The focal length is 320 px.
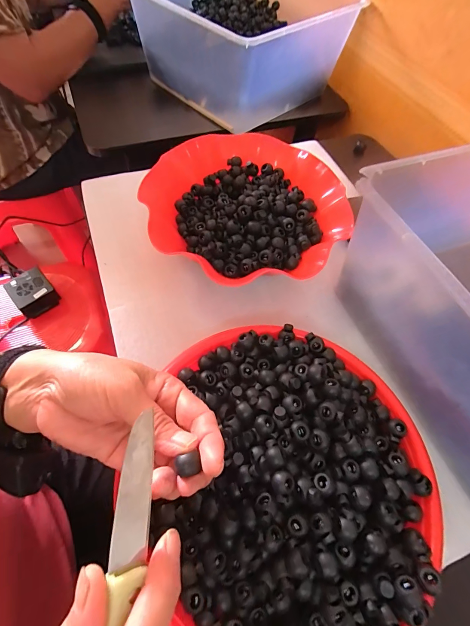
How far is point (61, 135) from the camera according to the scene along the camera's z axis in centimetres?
71.0

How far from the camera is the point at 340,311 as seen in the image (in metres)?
0.36

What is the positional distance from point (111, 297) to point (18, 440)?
0.534ft

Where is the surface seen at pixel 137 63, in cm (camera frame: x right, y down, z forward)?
(-19.8, -50.7, 61.6)

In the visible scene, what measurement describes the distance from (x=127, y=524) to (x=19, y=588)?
19.9 centimetres

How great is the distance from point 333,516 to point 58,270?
0.72m

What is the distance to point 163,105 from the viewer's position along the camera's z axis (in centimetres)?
62.2

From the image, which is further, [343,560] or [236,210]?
[236,210]

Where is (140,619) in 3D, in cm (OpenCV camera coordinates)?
(-4.1, 13.0, 14.2)

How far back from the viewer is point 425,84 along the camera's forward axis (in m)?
0.49

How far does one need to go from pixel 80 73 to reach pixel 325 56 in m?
0.46

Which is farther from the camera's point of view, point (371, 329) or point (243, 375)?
point (371, 329)

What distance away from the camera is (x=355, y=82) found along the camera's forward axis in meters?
0.61

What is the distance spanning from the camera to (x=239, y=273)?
0.33m

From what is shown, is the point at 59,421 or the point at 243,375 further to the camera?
the point at 243,375

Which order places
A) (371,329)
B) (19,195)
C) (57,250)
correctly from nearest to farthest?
(371,329), (19,195), (57,250)

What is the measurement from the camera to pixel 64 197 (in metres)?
0.89

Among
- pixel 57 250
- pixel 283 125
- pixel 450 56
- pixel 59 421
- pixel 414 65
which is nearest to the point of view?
pixel 59 421

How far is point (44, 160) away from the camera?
70.6 cm

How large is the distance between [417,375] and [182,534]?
0.23 meters

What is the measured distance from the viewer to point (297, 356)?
0.29m

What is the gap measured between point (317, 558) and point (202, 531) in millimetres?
79

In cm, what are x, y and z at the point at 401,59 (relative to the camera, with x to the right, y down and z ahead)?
(27.1, -41.9, 51.5)
